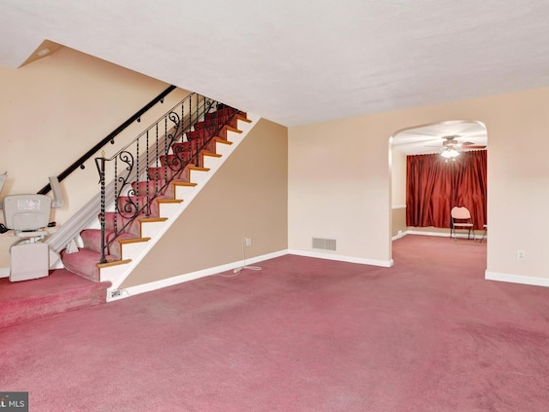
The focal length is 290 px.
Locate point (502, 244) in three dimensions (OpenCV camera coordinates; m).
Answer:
(2.96, 0.51, 3.77)

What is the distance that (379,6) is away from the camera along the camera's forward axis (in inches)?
79.3

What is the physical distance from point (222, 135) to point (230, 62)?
1.60 m

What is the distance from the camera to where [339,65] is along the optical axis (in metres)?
2.94

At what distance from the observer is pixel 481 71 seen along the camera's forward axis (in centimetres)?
307

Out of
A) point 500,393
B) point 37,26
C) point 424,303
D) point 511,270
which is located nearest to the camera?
point 500,393

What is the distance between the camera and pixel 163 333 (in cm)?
231

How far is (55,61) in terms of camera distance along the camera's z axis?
3533 mm

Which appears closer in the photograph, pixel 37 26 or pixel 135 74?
pixel 37 26

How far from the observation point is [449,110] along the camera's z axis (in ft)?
13.3

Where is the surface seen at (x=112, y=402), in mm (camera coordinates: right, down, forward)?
(-859, 1041, 1522)

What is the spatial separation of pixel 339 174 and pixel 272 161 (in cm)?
122

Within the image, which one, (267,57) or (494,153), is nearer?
(267,57)

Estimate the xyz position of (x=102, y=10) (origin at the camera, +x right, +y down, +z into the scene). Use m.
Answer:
(-1.21, -1.38, 2.03)

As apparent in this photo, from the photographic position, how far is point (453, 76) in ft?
10.5

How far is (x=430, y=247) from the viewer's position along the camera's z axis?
6.46 meters

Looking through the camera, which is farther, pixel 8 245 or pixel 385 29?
pixel 8 245

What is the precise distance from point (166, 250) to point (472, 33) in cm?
372

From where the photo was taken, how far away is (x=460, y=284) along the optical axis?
367cm

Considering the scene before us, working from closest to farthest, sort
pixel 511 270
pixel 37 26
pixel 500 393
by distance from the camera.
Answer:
pixel 500 393, pixel 37 26, pixel 511 270

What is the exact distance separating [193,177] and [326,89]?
2064mm

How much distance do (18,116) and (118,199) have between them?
137 cm

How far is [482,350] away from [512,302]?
1.38 meters
